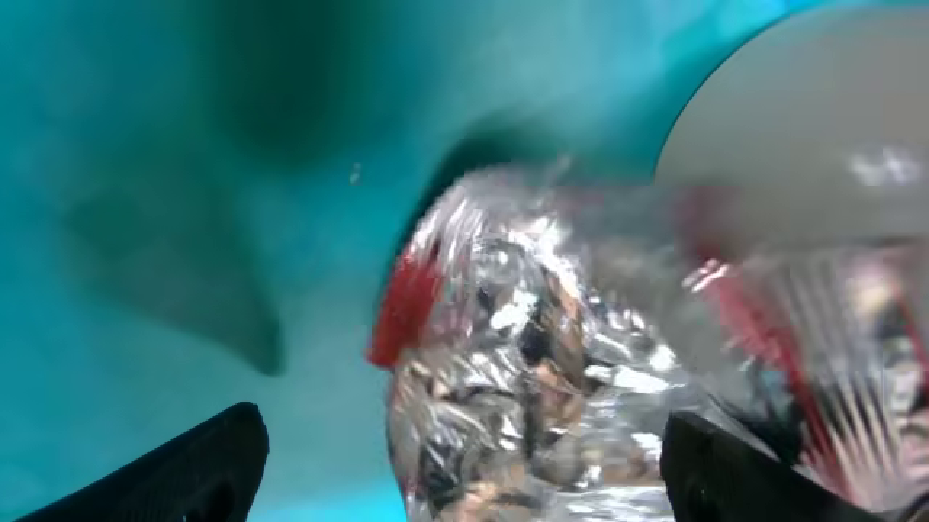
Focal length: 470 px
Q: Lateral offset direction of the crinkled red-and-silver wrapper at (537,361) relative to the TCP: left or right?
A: Right
